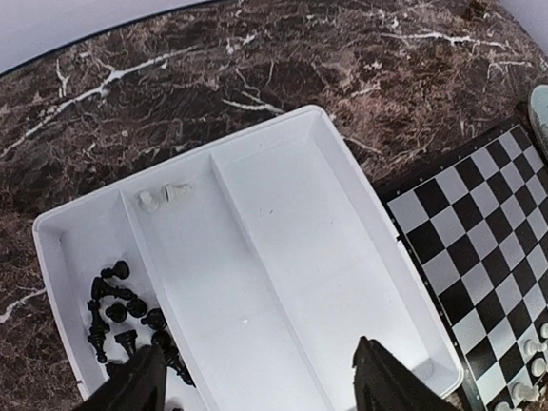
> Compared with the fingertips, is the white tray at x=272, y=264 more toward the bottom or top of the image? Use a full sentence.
The white tray at x=272, y=264 is nearer the top of the image than the fingertips.
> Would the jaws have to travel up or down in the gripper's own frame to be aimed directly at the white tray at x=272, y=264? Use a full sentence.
For pointing at the white tray at x=272, y=264, the required vertical shift in the gripper's frame is down.
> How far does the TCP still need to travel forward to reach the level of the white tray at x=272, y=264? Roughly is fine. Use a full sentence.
Moving straight along its axis, the tool tip reaches the level of the white tray at x=272, y=264 after 0.15 metres.
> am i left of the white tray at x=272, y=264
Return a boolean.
True
